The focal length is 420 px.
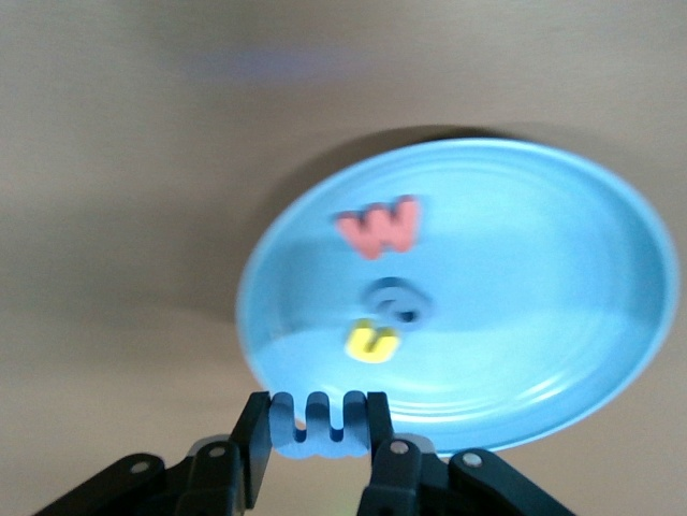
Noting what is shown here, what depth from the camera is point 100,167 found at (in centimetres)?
18.2

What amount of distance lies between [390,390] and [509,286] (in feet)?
0.313

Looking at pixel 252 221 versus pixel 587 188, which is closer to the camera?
pixel 587 188

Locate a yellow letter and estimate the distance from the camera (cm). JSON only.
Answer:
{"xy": [373, 343], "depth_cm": 22.7}

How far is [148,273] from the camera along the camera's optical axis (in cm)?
21.5

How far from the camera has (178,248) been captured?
0.205 m

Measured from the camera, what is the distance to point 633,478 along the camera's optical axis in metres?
0.303

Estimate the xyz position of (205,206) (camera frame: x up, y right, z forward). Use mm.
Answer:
(24, -65, 191)

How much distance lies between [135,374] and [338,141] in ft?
0.653

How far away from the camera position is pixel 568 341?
0.219 meters

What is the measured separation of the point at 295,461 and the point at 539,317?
207 millimetres

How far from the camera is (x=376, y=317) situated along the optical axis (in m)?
0.221

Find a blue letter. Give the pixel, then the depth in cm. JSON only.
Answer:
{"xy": [398, 301], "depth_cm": 20.5}

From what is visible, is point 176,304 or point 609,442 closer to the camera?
point 176,304

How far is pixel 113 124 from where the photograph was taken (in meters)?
0.171

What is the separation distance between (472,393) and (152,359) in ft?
0.638

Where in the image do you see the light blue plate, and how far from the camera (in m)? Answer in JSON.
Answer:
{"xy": [558, 321], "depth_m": 0.215}

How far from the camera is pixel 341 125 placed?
0.167m

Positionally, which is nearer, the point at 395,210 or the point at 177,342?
the point at 395,210

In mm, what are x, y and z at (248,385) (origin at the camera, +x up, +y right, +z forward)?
(-79, -61, 262)
